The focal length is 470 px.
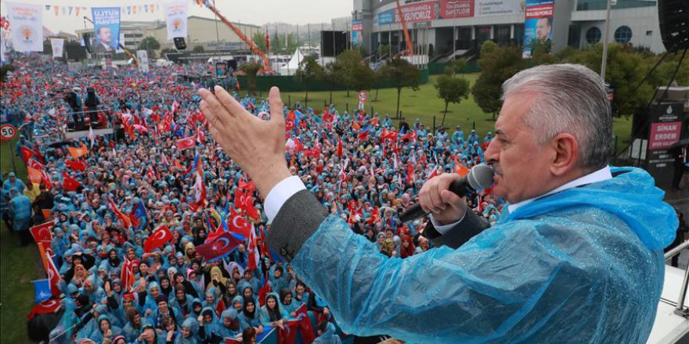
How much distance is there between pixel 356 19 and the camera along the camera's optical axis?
78.1 meters

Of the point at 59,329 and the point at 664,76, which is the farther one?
the point at 664,76

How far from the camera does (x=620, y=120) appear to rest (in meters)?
28.9

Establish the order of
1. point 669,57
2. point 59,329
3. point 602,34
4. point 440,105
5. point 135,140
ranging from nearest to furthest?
point 59,329
point 135,140
point 669,57
point 440,105
point 602,34

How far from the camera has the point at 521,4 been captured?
56.8 metres

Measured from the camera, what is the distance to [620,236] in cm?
118

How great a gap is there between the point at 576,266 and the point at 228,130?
960mm

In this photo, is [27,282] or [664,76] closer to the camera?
[27,282]

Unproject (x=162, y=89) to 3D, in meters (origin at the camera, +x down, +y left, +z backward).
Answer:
(-6.70, 14.76, -38.41)

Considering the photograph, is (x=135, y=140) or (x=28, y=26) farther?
(x=28, y=26)

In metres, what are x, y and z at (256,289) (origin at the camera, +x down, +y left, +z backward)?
(1.94, 1.45, -7.80)

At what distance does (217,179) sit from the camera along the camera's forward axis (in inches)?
527

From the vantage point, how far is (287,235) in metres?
1.26

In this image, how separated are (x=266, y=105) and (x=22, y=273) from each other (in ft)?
54.6

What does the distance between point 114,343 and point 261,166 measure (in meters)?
5.90

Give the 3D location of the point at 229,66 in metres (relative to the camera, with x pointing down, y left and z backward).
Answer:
(-12.34, 13.34, -55.09)

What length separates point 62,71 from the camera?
6238 cm

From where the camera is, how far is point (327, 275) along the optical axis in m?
1.21

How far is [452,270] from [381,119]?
100.0ft

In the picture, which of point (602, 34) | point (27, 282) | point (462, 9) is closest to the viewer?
point (27, 282)

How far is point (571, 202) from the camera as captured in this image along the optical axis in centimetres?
123

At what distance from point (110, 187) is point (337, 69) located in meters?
28.2

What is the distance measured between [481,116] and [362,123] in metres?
12.4
